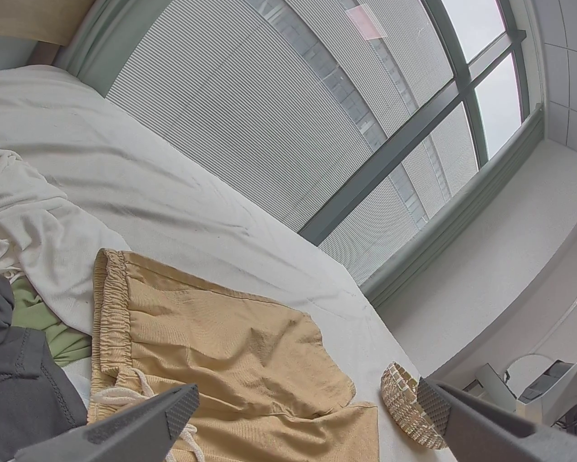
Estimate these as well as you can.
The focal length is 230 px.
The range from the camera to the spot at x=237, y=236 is 0.658 m.
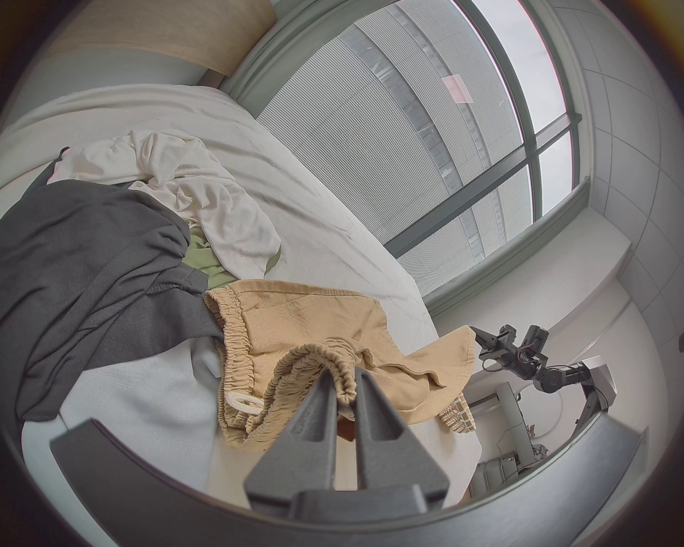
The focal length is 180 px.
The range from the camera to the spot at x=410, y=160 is 1.099 m.
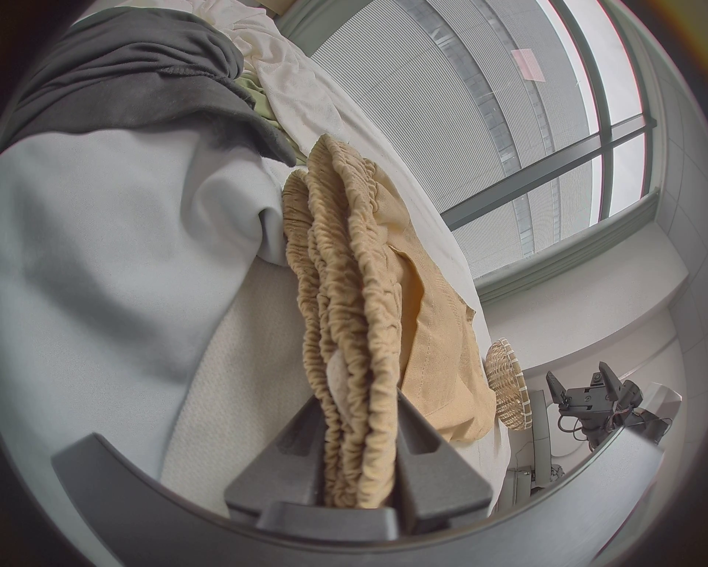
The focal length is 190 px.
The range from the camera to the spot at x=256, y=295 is 0.086 m.
